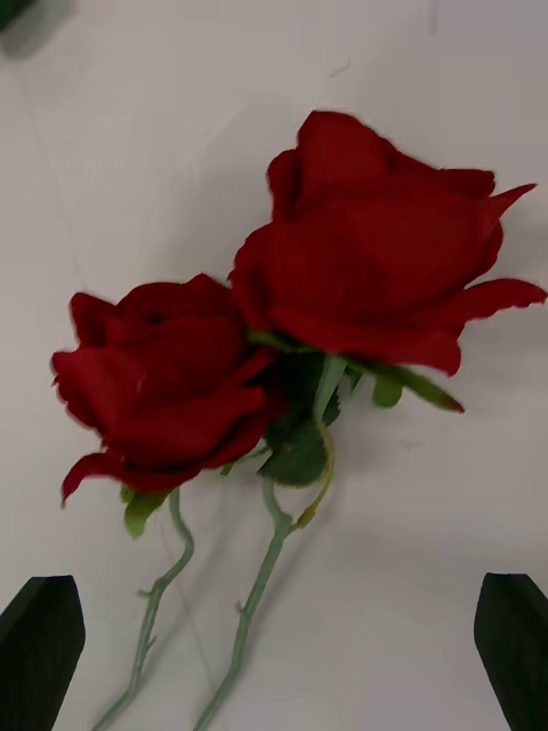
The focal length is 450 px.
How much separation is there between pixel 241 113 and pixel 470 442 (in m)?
0.154

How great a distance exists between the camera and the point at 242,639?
9.01 inches

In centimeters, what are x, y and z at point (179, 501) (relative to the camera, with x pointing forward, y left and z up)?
(22.5, 4.4, -6.8)

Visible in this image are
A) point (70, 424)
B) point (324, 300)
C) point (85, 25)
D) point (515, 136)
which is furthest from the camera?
point (70, 424)

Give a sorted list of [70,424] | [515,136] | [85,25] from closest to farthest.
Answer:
[515,136] → [85,25] → [70,424]

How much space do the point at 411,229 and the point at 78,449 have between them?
207mm

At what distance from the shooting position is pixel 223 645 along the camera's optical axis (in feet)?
0.775

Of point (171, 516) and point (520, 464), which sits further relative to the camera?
point (171, 516)

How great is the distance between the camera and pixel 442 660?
19.4 cm

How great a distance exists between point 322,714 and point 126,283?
0.233 m

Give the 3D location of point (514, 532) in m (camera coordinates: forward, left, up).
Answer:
(0.171, -0.095, -0.064)

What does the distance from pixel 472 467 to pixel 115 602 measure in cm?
21.1

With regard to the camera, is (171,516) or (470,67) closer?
(470,67)

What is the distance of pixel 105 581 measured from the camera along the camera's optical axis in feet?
0.842

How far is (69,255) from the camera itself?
0.706ft

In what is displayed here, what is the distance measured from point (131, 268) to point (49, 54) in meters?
0.099

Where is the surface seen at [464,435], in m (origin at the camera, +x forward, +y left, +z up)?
(0.170, -0.075, -0.026)

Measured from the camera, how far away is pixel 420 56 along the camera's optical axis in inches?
5.83

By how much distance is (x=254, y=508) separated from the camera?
21.0cm

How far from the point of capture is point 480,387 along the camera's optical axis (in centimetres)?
16.4

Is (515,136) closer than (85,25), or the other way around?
(515,136)

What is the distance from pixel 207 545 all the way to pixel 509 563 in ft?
0.445

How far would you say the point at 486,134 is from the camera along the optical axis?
0.147 meters
